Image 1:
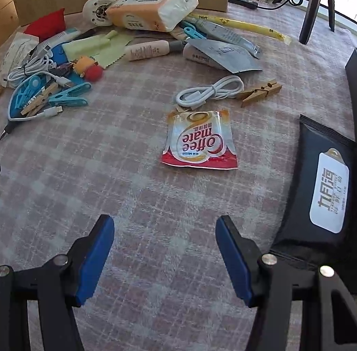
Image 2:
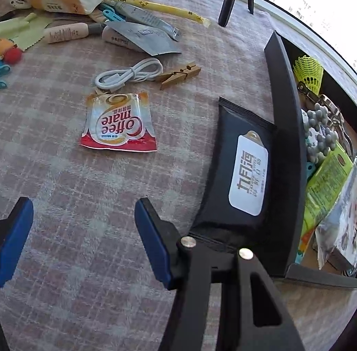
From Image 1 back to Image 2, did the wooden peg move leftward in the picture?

yes

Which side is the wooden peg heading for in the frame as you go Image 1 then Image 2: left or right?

left

